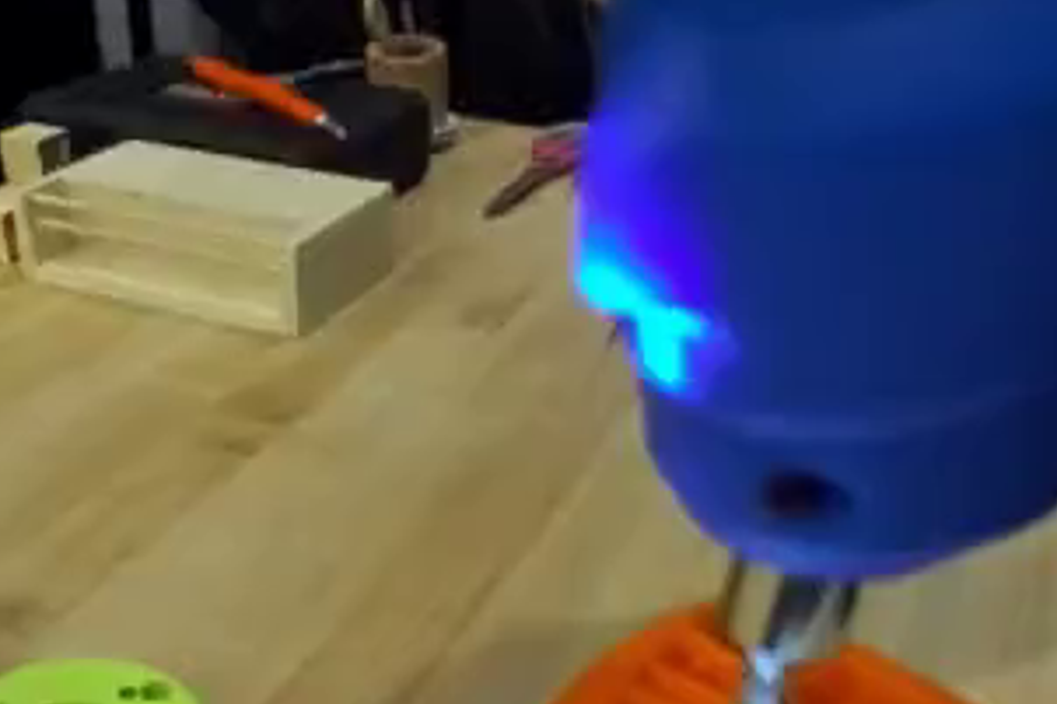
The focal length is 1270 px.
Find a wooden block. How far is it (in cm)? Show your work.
Position in the image: (232, 239)
Opposite edges: (18, 204), (391, 269)
Span in pixels = √((391 − 18)² + (269 − 204)²) = 379 px
True span ≈ 21.5 cm
Depth = focal length × true span ÷ span in pixels = 1270 × 21.5 ÷ 379 = 72.0 cm
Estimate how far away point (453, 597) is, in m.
0.485
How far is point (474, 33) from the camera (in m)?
1.794
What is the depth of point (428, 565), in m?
0.503
